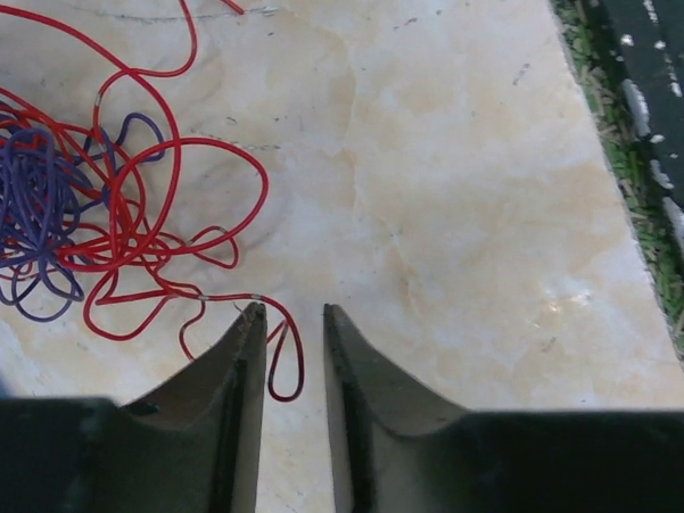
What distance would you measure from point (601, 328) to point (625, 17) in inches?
3.29

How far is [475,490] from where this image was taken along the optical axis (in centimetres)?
3.3

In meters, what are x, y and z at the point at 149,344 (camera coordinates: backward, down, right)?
(-0.208, 0.038, -0.084)

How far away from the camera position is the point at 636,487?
0.033 m

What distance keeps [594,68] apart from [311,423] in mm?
153

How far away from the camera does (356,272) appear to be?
0.166 m

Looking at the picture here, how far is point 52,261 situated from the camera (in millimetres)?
174

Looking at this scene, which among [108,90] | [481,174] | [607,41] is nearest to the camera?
[607,41]

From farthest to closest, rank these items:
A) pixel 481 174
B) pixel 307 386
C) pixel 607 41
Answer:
pixel 307 386 > pixel 481 174 > pixel 607 41

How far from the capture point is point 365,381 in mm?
87

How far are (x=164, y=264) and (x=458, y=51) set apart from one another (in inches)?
5.05

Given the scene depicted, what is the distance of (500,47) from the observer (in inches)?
5.09

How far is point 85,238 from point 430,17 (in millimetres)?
150

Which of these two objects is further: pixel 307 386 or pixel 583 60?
pixel 307 386

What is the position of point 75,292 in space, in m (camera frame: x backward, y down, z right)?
(-0.206, 0.016, -0.118)

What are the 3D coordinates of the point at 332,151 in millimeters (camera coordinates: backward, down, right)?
(-152, -32, -3)

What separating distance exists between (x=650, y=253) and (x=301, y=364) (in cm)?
11.7

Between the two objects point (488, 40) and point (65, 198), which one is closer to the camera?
point (488, 40)

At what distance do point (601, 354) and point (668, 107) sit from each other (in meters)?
0.072

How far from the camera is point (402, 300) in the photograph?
0.165 meters

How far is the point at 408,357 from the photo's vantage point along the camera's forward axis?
17.4 cm

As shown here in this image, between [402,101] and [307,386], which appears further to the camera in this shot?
[307,386]

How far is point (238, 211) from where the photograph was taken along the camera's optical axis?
169 mm
